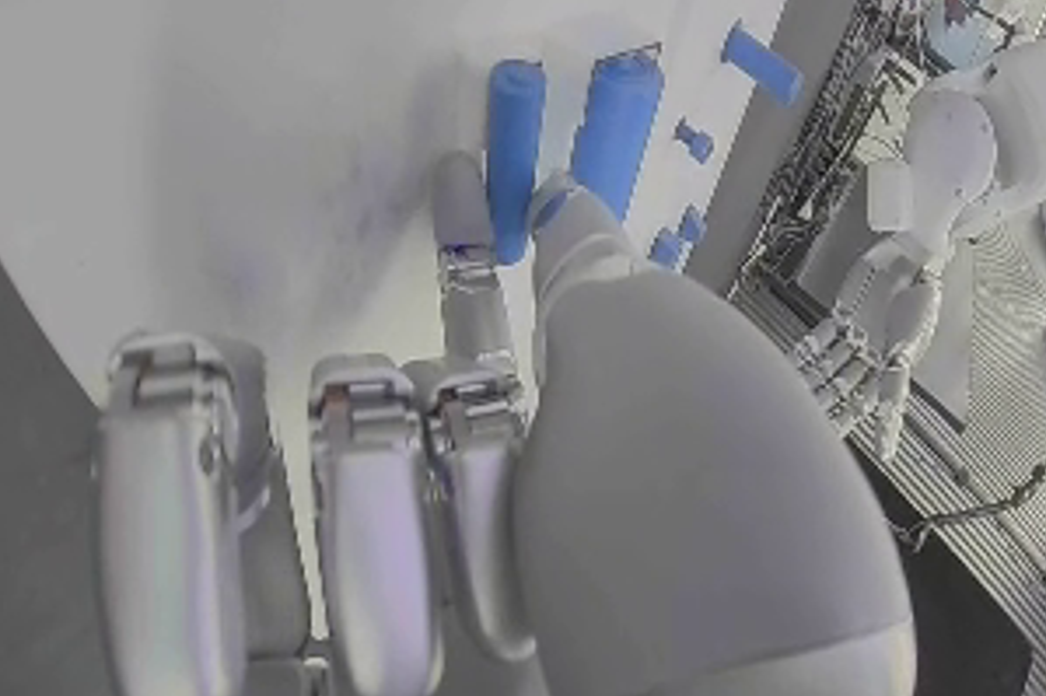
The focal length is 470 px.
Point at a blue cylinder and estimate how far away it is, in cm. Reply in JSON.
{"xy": [624, 92], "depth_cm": 13.9}
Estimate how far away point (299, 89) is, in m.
0.09
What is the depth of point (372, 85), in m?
0.10
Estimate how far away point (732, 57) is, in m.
0.23
